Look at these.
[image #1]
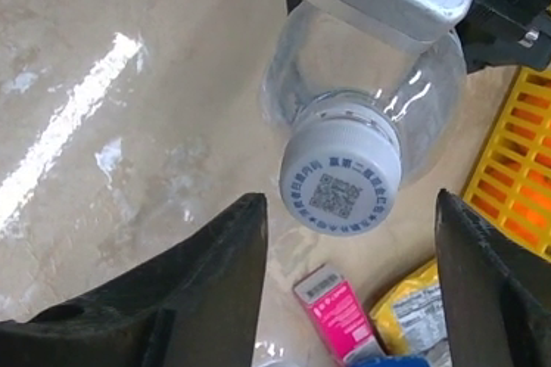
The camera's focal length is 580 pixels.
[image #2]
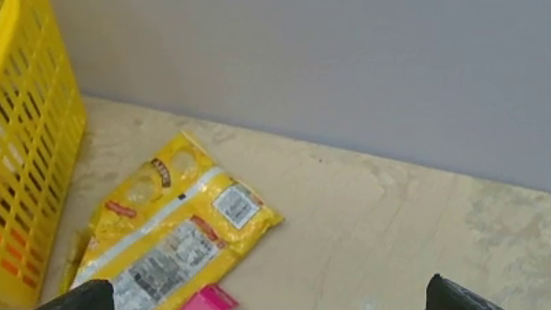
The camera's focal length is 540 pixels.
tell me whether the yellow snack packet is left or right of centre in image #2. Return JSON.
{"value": "left"}
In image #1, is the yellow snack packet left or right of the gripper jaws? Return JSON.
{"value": "right"}
